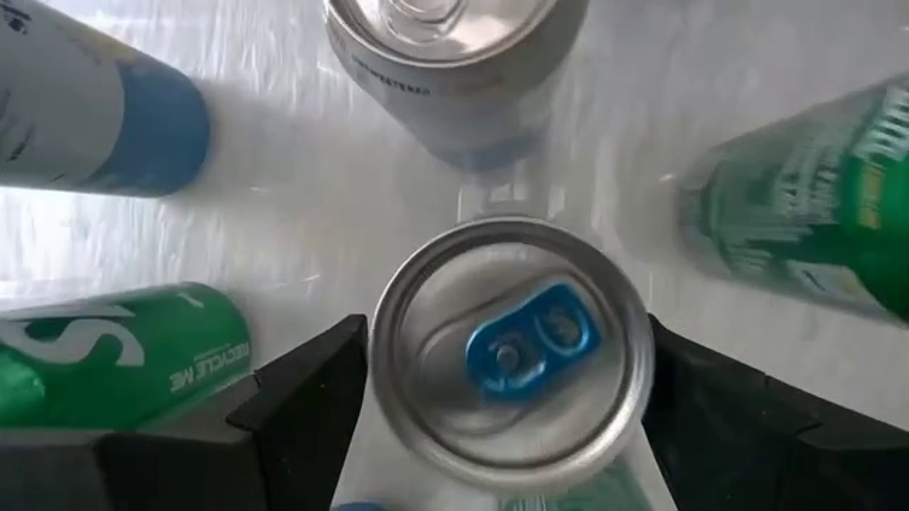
right or left: the blue-and-white can at column 85, row 105 position relative to gripper in the photo?
Left

In the camera view, which way is the silver can at column 448, row 58 from the blue-and-white can at column 85, row 105: left or right?
Right

Is a 100 mm forward movement of the gripper going to overshoot the blue-and-white can at column 85, row 105 with the fingertips? (Y/N)
Y

Relative to the camera, is the blue-and-white can at column 85, row 105 closer or farther than the silver can at column 448, row 58?
Farther

